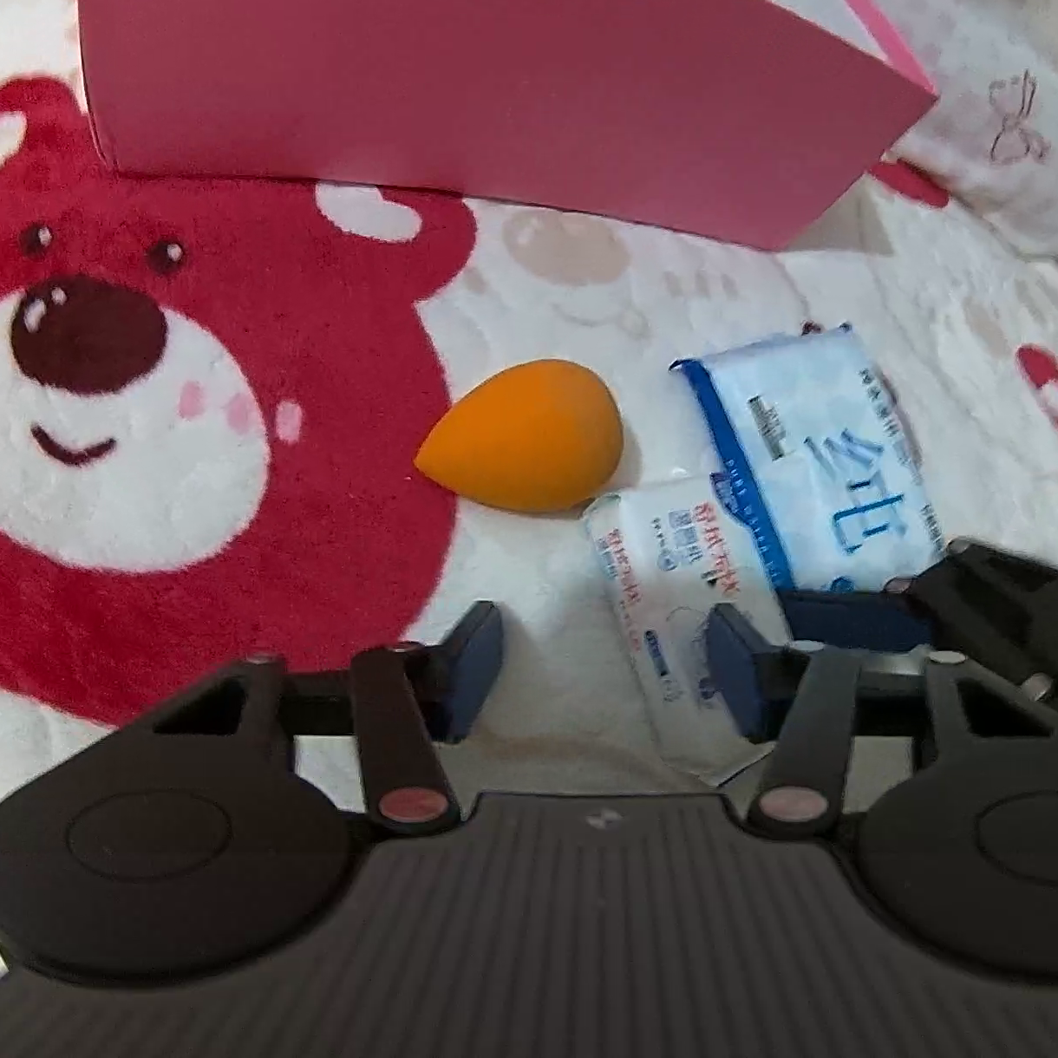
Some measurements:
Does the width of the orange ball exceed 2 centimetres? (Y/N) Answer: Y
How far does the orange ball lie from the point of view of this shot? Measure in centimetres. A rough figure will do. Say it as you would aloud. Answer: sixteen centimetres
For this image, determine the depth of the pink box. Measure in centimetres. A rough figure will do. Say it as you would aloud. Answer: seventeen centimetres
